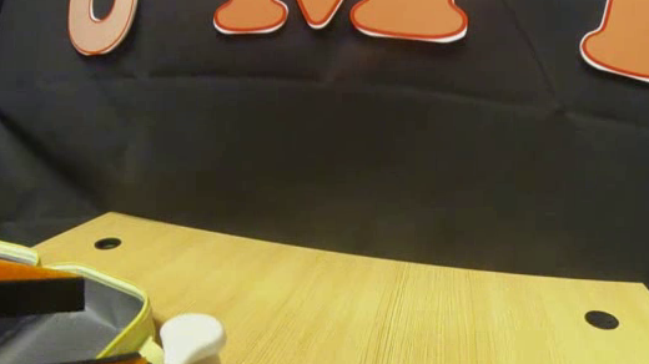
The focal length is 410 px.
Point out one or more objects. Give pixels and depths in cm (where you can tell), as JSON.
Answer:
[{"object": "table", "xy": [491, 338], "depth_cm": 44.3}, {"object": "suitcase", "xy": [29, 342]}]

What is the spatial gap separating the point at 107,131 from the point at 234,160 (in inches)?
11.30

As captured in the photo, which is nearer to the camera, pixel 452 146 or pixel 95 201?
pixel 452 146

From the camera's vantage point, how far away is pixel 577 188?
20.06 inches

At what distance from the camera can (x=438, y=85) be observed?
1.679 ft

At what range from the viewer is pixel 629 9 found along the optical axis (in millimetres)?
395

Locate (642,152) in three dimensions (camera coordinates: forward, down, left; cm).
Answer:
(45.8, -6.6, -43.8)

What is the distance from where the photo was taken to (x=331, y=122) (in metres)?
0.58

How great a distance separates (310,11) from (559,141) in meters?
0.39

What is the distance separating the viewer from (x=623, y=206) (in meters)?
0.49

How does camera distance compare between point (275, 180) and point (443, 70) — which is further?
point (275, 180)

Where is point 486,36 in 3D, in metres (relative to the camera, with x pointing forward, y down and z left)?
(0.467, -0.217, -0.192)

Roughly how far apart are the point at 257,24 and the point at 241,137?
0.20 m

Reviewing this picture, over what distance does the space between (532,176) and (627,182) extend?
0.492ft

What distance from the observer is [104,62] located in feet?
2.15

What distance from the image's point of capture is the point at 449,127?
0.53m

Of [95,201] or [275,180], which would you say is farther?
[95,201]

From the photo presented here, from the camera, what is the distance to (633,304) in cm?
49.8
